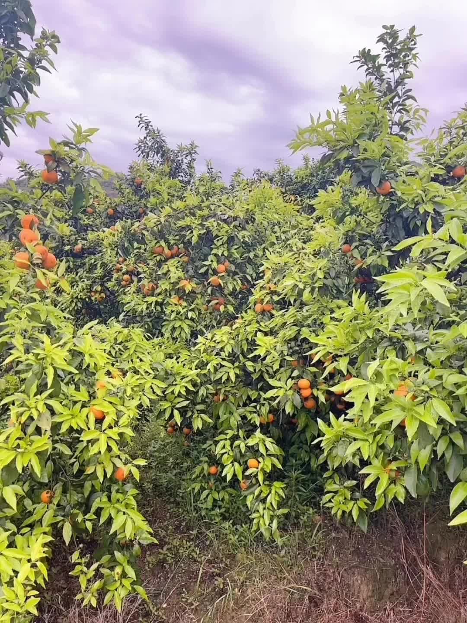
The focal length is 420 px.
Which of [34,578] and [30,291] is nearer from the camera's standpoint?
[34,578]

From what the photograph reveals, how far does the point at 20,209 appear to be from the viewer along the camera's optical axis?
6.23ft

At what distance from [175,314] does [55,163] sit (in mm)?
1736

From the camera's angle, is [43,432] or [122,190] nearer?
[43,432]

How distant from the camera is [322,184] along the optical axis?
22.1ft

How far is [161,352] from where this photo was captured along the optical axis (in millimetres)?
2797

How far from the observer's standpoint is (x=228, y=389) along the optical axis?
2.57m

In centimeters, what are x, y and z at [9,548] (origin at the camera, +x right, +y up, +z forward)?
(-83, -88, 155)

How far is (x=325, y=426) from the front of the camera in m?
1.90

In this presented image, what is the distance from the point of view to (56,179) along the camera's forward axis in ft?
6.05

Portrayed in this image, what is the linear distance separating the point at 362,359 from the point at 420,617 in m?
1.24

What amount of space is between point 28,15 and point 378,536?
10.6ft

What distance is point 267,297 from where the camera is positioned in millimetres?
2746

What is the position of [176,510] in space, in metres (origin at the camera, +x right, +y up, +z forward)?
(-0.38, -1.32, 2.76)

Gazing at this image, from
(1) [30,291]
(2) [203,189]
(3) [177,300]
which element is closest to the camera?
(1) [30,291]

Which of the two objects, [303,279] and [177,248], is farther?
[177,248]

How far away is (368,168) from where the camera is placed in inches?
88.5

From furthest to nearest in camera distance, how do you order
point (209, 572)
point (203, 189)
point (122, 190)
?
point (122, 190) → point (203, 189) → point (209, 572)

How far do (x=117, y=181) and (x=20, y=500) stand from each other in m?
4.45

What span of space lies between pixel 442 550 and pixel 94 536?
6.40 ft

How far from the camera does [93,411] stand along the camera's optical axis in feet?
5.70

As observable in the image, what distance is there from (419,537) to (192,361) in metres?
1.65

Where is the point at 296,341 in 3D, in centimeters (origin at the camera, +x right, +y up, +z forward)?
(38, -18, 249)
